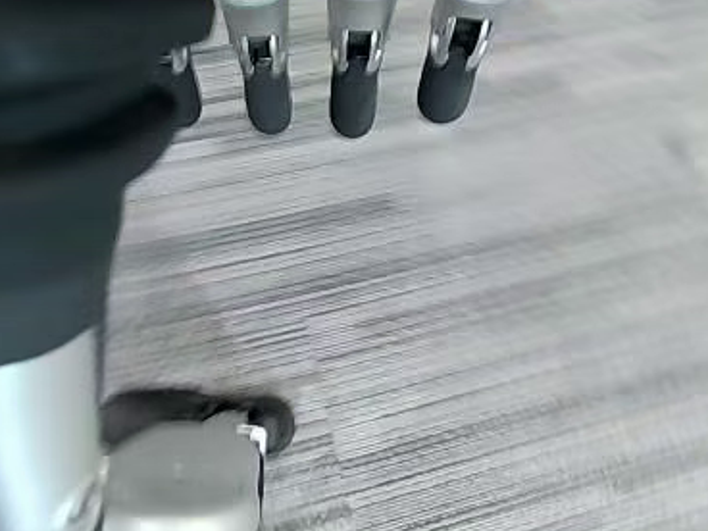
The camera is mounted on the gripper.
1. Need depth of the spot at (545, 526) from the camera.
60.0 cm
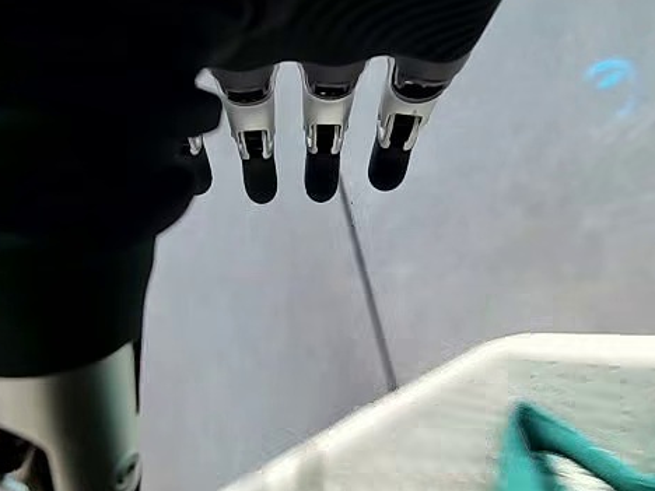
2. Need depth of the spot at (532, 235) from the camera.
43.5 cm
